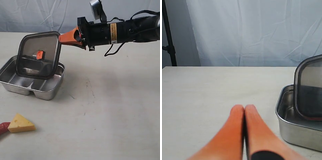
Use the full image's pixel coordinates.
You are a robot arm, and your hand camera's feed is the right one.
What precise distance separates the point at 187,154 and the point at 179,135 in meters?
0.06

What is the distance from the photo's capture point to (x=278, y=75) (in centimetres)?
65.0

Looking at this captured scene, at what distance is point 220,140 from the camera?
0.248ft

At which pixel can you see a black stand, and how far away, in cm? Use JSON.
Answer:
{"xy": [167, 31], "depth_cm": 72.0}

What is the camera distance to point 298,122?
16.44 inches

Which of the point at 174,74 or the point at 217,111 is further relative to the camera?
the point at 174,74

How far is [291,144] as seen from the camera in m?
0.36

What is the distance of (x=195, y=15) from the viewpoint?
2.404ft

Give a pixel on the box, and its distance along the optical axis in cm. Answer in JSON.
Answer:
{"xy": [305, 130], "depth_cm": 32.6}

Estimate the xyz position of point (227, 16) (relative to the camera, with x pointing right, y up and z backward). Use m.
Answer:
(-0.061, 0.268, -0.718)

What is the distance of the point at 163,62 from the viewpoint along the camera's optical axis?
2.898ft

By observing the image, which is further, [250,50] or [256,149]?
[250,50]

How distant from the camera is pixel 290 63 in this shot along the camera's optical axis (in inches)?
31.06

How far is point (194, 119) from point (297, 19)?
55.6cm

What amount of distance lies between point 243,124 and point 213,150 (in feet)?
0.10

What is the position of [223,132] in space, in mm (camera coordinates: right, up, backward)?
(-9, -25, -82)

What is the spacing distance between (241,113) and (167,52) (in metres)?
0.77

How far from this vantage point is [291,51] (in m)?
0.76

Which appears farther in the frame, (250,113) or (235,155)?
(250,113)
